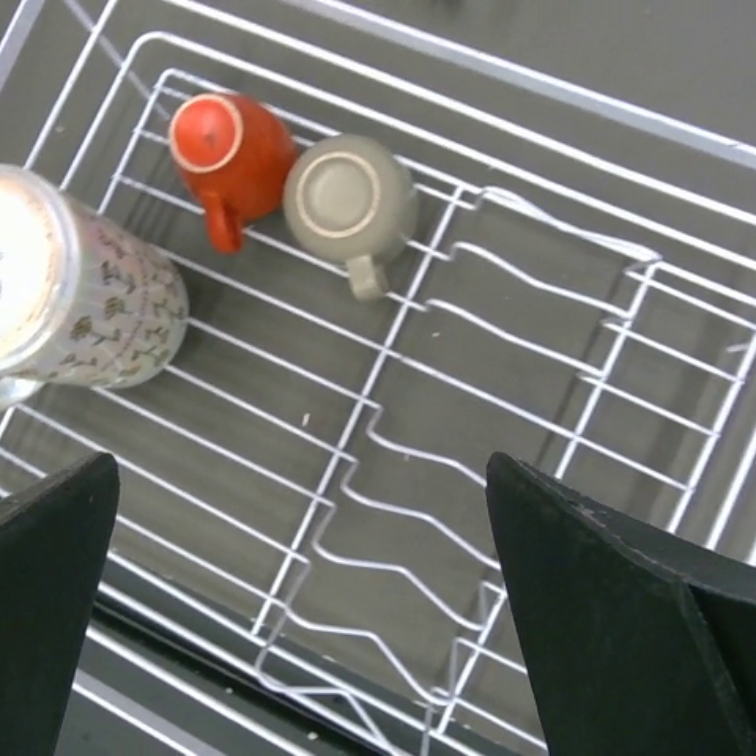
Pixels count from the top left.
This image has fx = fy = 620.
Suppose someone exchanges the positions of the cream mug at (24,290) and the handle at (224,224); where would the handle sit relative to the cream mug in the photo, left or right? Answer in JSON. -> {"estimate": "left"}
If I put my fingers on the right side of the handle, from the camera's view, are they between the handle and the cream mug? Answer in JSON. -> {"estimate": "no"}
